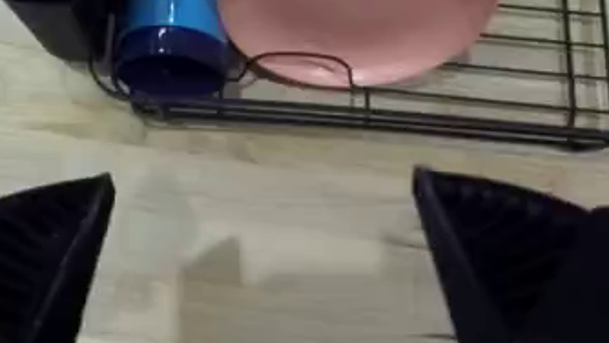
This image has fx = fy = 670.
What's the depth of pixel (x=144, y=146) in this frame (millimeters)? 487 mm
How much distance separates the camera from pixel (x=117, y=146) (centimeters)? 48.4 cm
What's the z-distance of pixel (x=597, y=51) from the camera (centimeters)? 56.2 cm
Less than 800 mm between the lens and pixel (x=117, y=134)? yes
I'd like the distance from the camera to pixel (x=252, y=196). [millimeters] 491 mm
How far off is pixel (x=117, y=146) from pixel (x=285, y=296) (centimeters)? 16.3 cm
